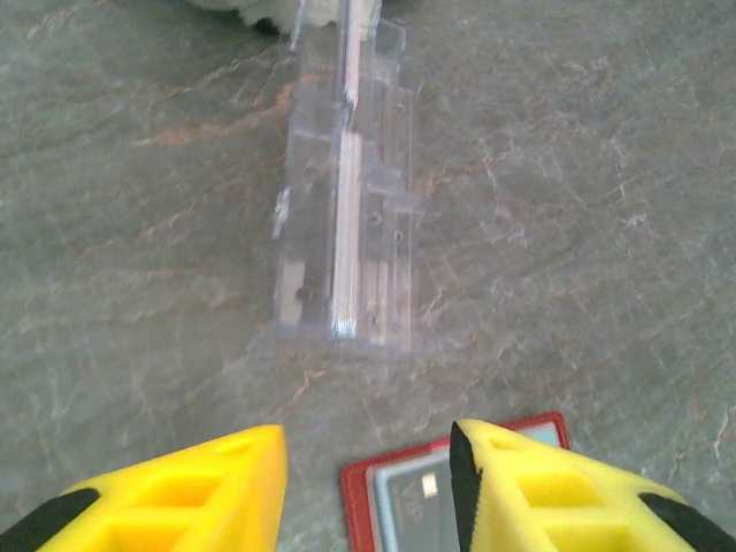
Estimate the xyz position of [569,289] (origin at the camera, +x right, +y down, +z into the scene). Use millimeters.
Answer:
(158, 9, 344)

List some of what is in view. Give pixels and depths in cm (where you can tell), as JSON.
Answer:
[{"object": "pale card", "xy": [343, 247], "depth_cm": 18.3}, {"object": "clear case", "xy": [345, 219]}]

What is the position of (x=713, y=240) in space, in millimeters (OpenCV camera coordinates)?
(328, -34, 418)

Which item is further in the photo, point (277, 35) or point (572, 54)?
point (572, 54)

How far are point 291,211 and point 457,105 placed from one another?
0.542 feet

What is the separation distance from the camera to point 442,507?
0.254m

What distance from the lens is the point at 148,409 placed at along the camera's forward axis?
0.230 meters

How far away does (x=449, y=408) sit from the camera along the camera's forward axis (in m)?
0.287

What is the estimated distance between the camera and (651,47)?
0.459 metres

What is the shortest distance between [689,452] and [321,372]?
29.9 cm

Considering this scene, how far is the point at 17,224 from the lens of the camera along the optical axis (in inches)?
9.03

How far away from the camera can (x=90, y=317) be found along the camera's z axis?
231 millimetres

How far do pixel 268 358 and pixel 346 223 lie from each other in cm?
10.8

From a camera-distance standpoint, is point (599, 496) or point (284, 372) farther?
point (284, 372)

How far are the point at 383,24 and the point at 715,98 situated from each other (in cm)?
38.4

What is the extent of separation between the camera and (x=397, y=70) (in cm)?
33.8

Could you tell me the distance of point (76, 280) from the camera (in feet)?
0.763

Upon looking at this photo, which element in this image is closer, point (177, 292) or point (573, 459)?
point (573, 459)
